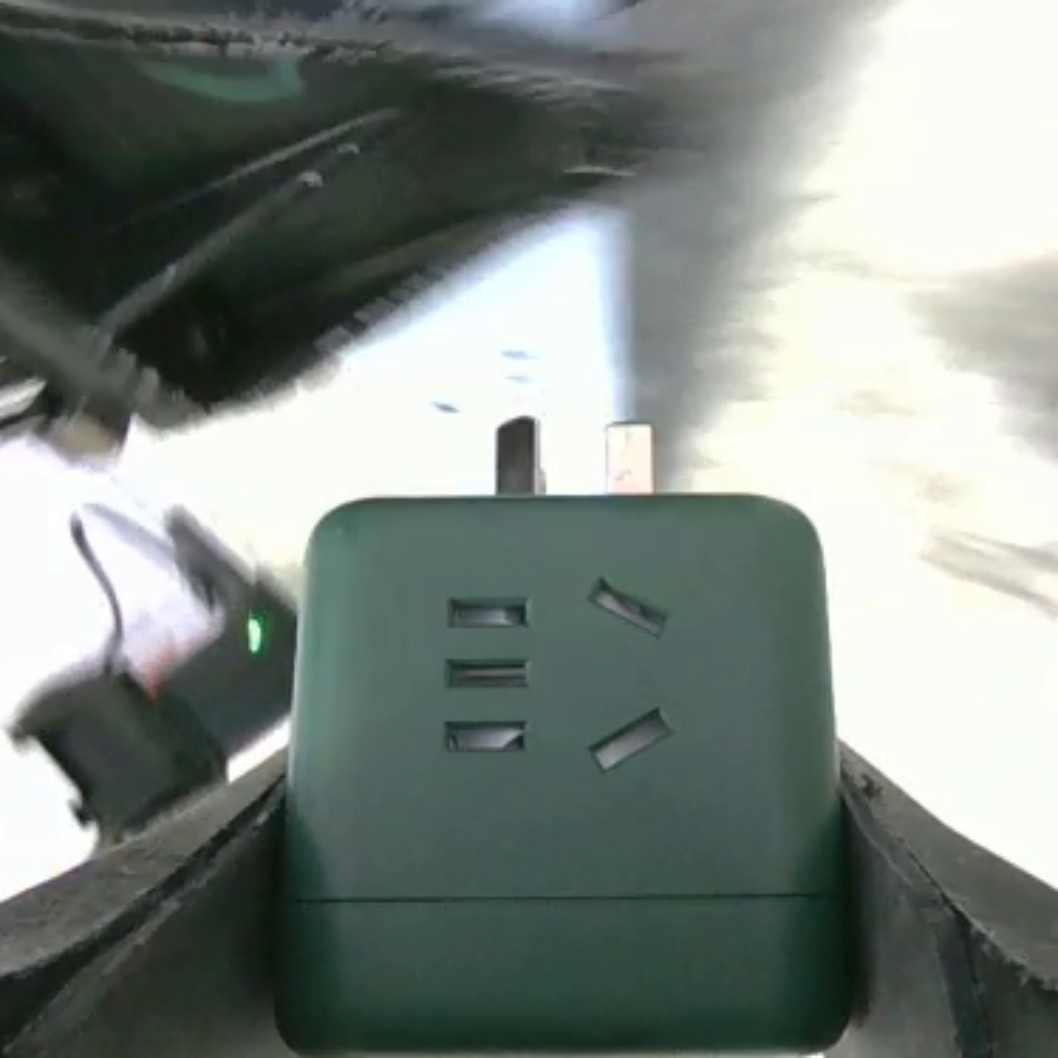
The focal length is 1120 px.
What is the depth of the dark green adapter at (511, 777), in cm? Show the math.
Real size ≈ 5.4 cm
Edge pixels: (287, 777), (838, 777)
Size in the image = 838 - 287 = 551 px
Depth = focal length · real size / size in the image = 1120 · 5.4 / 551 = 11.0 cm
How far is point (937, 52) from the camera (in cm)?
14.1
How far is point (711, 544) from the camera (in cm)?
11.2
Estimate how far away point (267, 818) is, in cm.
10.8
